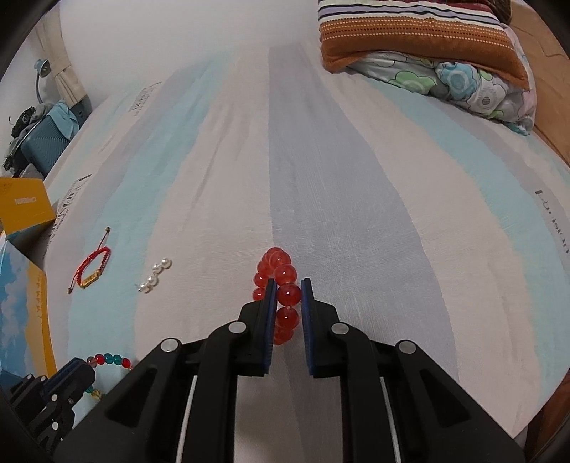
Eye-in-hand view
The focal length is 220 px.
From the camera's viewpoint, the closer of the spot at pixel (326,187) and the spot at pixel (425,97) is the spot at pixel (326,187).
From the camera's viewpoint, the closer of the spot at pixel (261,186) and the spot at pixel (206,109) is the spot at pixel (261,186).
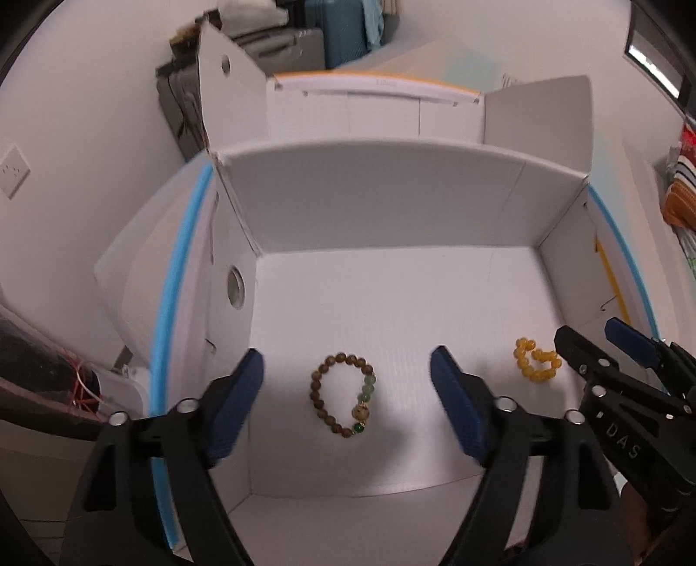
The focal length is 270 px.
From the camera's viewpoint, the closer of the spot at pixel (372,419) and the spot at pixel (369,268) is the spot at pixel (372,419).
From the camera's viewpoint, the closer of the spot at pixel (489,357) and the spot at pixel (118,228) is the spot at pixel (489,357).
